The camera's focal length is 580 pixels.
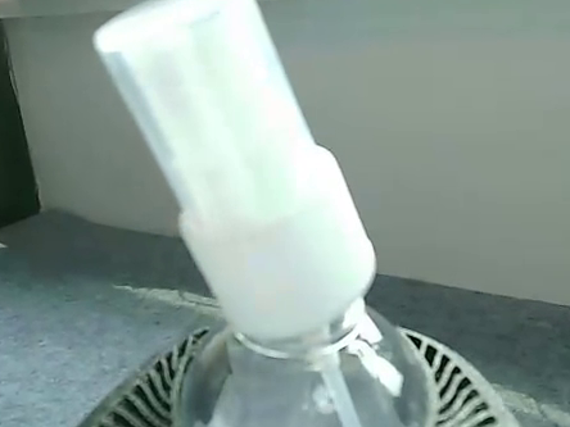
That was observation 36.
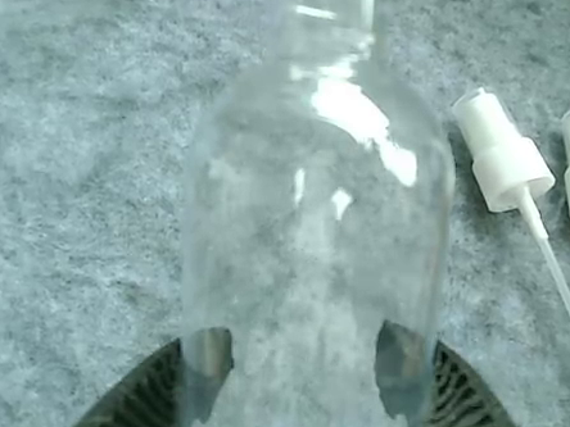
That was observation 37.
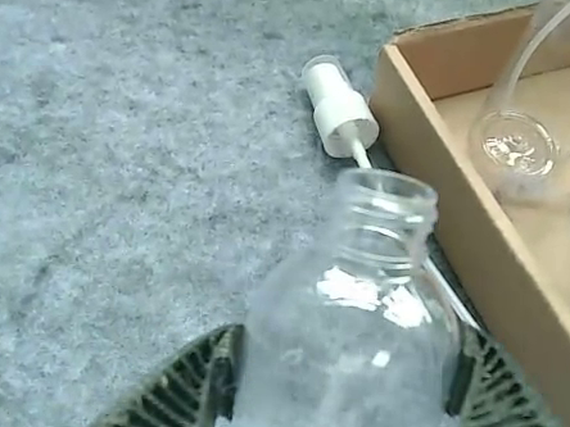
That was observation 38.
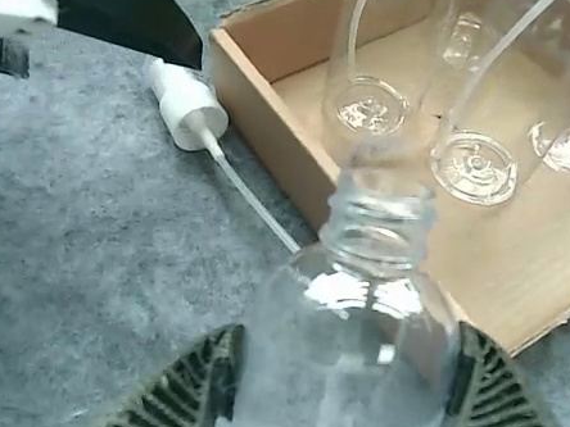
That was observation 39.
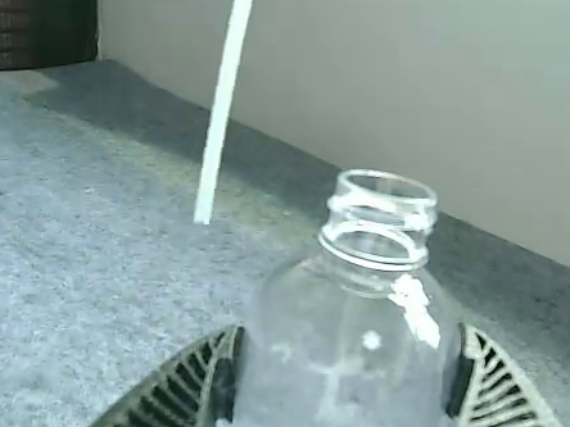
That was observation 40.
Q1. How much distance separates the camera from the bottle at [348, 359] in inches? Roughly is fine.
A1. Approx. 4in.

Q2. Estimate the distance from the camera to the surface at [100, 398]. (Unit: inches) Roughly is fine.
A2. Approx. 11in.

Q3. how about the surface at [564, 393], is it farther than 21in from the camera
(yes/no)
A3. No.

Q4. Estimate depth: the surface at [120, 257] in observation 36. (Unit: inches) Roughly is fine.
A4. Approx. 24in.

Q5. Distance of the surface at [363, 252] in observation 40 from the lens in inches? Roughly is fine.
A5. Approx. 4in.

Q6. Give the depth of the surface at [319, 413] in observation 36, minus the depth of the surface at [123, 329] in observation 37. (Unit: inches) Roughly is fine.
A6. -3in.

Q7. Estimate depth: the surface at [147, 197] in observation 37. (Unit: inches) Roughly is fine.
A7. Approx. 8in.

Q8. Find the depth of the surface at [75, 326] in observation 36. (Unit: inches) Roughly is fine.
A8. Approx. 18in.

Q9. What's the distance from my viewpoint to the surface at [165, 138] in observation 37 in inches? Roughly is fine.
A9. Approx. 8in.

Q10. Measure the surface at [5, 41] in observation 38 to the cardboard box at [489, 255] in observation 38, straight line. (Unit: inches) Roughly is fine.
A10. Approx. 8in.

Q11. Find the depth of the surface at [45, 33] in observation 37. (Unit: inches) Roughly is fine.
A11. Approx. 8in.

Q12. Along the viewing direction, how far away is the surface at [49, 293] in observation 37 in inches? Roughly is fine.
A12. Approx. 7in.

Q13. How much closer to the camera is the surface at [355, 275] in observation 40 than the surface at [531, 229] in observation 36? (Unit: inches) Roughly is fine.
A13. 13in.

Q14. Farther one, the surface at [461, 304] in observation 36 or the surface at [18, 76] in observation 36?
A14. The surface at [18, 76] in observation 36.

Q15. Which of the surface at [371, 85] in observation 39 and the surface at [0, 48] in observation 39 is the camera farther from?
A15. The surface at [371, 85] in observation 39.

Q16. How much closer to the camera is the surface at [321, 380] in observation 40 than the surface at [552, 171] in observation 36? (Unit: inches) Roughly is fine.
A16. 12in.

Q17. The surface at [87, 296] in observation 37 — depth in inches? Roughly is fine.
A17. Approx. 7in.

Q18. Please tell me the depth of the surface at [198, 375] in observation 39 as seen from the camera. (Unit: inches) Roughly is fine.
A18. Approx. 4in.

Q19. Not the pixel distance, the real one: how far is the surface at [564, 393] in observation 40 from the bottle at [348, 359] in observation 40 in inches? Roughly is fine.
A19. Approx. 11in.

